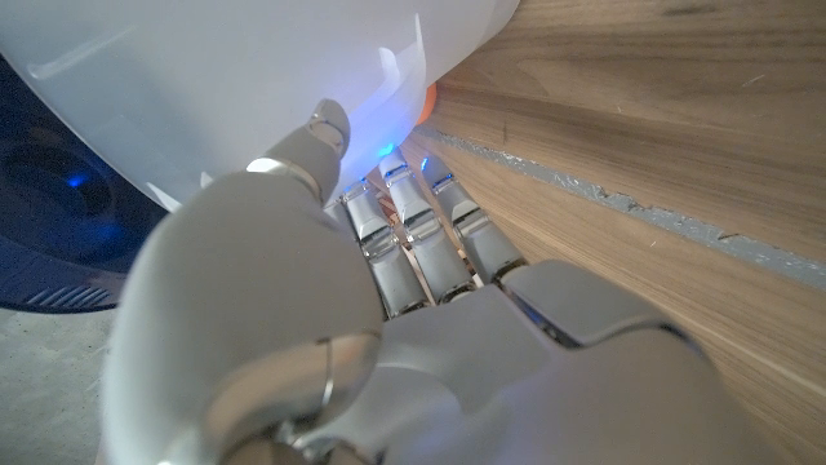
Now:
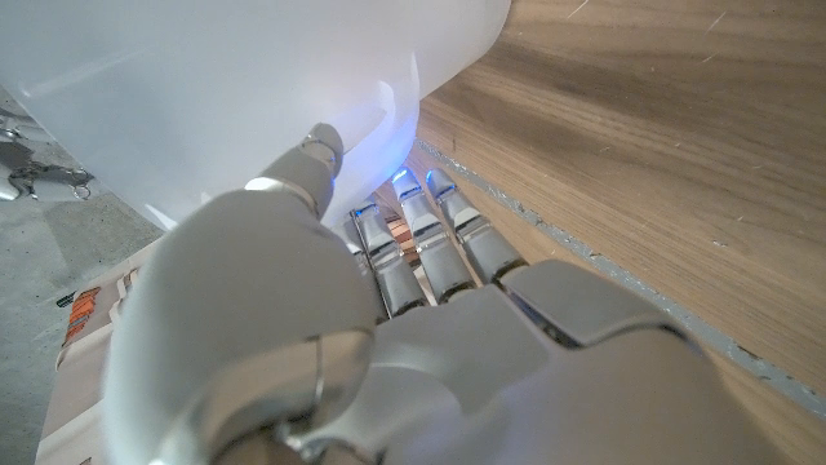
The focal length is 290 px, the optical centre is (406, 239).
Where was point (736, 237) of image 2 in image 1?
out of view
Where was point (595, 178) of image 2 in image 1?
[732, 128]
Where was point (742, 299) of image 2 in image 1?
out of view
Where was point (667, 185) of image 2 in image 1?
out of view
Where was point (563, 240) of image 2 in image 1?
[671, 225]
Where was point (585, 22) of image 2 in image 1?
out of view
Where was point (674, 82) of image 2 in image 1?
out of view
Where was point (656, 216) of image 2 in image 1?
out of view
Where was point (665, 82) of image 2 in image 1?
out of view
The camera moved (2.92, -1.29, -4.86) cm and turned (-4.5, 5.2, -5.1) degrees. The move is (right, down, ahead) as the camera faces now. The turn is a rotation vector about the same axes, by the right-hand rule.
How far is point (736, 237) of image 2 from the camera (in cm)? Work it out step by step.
Match in image 1: out of view, so can't triangulate
Estimated depth ~ 17.6 cm
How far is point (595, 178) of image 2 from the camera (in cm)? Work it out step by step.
Match in image 1: (732, 128)
Lens distortion: small, but non-square pixels can throw off triangulation
Estimated depth ~ 23.1 cm
